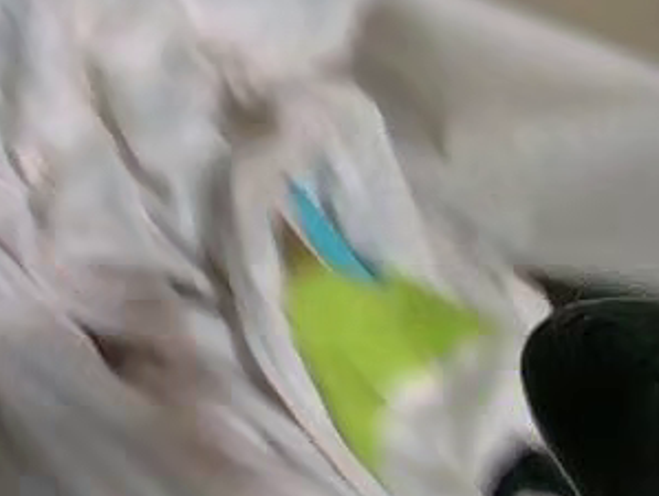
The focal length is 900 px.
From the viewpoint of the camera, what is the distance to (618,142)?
12.57 inches

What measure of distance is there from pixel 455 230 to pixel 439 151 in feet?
0.099

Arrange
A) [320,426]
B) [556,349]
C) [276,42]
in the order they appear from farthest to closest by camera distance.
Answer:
1. [276,42]
2. [320,426]
3. [556,349]

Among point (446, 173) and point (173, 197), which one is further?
point (446, 173)

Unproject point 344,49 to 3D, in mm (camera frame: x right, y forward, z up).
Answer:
(4, 295, 64)

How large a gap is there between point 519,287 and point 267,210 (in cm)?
10.0

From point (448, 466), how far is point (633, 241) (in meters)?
0.122

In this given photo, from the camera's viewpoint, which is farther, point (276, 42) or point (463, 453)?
point (276, 42)

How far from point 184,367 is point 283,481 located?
1.56 inches

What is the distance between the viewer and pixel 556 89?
1.037 feet

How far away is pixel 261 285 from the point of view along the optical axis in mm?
232

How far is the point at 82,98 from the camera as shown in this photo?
0.254 metres

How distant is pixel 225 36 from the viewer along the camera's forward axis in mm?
274

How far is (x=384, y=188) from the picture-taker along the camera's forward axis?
0.279 meters

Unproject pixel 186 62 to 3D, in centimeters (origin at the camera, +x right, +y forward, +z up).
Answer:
(-4.3, 26.6, 5.6)

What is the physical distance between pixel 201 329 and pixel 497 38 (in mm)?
150

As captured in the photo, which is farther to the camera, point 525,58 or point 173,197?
point 525,58

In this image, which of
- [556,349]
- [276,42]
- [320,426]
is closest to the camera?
[556,349]

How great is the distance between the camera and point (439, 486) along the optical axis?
0.220 metres

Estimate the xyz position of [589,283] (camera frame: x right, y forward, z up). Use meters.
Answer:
(0.084, 0.309, -0.012)

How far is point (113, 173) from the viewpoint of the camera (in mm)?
249

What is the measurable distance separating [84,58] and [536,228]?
162mm

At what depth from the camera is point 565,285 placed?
31.2 cm
